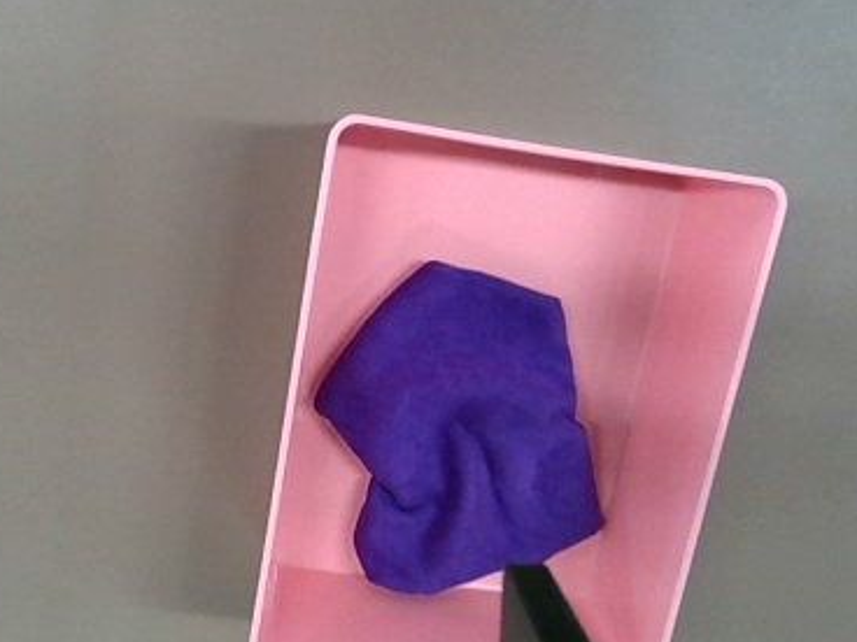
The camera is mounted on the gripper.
### Could you estimate how far the purple cloth seen at (x=448, y=391) is from the fingertips of the gripper?
~41.4 cm

